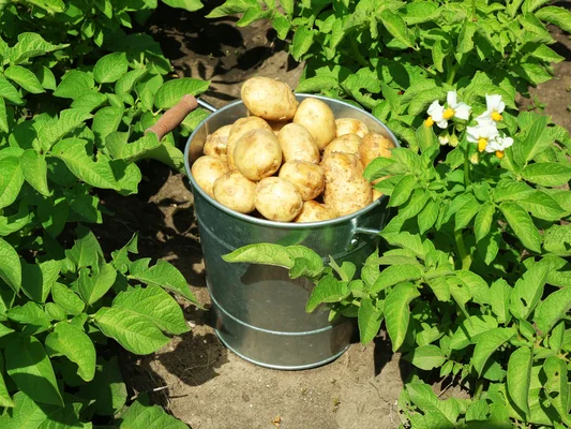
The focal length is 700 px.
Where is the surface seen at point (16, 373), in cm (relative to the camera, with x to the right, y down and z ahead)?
(-81, 48, 211)

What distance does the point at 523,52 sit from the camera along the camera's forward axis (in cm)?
285

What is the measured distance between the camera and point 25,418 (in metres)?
2.26

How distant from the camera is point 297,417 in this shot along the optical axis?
2976 millimetres

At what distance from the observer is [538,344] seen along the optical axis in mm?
2348

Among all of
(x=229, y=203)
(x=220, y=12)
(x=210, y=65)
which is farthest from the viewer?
(x=210, y=65)

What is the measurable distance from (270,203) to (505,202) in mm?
811

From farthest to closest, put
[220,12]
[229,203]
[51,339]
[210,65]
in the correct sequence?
[210,65]
[220,12]
[229,203]
[51,339]

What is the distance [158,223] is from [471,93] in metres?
1.83

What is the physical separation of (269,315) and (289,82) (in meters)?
1.87

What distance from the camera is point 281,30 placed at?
2.99 meters

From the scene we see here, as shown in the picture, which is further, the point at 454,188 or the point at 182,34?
the point at 182,34

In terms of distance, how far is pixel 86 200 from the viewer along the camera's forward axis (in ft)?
8.34

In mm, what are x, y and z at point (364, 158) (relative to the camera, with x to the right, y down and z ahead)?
(309, -219, 2723)

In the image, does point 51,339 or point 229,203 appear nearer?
point 51,339

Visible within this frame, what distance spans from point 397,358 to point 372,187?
945 mm

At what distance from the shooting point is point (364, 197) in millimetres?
2660

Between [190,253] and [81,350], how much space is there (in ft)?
4.65

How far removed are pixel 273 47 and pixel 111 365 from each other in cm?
247

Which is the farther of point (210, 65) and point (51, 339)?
point (210, 65)

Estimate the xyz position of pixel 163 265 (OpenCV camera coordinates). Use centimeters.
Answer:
(-44, 18, 252)

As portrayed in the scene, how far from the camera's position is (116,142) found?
2.50 m

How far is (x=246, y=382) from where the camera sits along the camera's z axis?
122 inches
